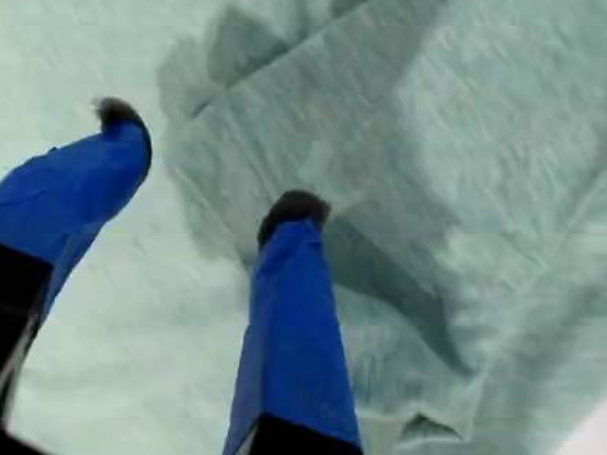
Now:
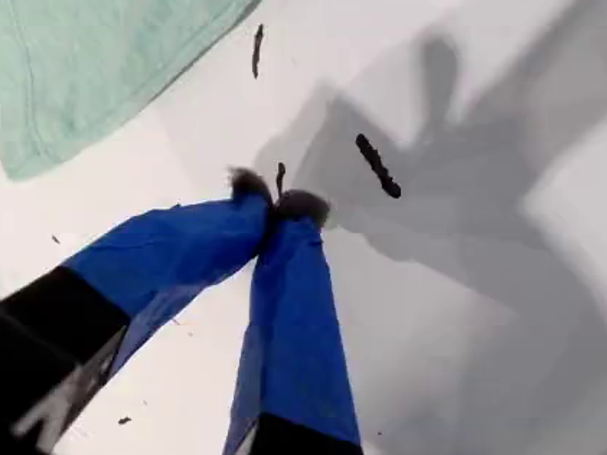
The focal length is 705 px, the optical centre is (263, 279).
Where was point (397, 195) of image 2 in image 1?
out of view
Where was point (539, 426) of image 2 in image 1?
out of view
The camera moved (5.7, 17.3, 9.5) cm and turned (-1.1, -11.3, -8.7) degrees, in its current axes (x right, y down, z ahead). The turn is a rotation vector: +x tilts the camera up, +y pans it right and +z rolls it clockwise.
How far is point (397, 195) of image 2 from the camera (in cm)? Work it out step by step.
Same point in image 1: out of view, so can't triangulate
Depth by eye: about 16.9 cm
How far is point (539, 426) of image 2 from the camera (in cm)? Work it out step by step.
Same point in image 1: out of view, so can't triangulate
Depth by eye: about 16.1 cm
